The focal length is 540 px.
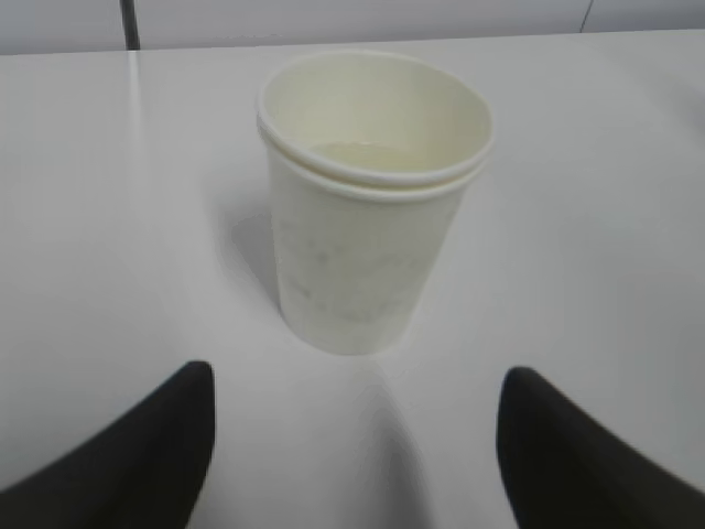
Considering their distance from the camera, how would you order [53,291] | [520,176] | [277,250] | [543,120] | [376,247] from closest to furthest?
[376,247] < [277,250] < [53,291] < [520,176] < [543,120]

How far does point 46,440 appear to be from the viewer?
0.515ft

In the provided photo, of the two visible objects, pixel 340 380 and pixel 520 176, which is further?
pixel 520 176

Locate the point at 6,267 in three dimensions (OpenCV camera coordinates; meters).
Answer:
(-0.129, 0.008, 0.204)

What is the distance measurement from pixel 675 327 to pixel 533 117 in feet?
0.57

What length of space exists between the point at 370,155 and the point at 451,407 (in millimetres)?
90

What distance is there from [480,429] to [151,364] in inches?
4.33

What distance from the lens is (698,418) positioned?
0.19 meters

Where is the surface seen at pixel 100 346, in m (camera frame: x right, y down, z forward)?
(-0.084, 0.034, 0.183)

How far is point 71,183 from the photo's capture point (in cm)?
24.5

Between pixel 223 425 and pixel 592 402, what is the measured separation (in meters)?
0.12

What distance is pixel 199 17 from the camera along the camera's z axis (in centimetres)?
36.4

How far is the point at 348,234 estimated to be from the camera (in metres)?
0.14

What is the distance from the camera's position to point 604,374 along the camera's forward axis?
0.657 ft

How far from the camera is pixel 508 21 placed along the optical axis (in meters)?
0.46

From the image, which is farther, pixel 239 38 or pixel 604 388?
pixel 239 38

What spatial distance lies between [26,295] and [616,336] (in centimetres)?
22.2

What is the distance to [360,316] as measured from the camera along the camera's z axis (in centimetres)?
17.4

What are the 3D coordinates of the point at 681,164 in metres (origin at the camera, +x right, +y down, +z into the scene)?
(0.197, -0.049, 0.328)

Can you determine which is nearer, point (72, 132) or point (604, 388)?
point (604, 388)

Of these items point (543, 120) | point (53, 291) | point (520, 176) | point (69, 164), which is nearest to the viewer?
point (53, 291)

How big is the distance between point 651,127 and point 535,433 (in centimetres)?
33.1

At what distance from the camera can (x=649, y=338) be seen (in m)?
0.22
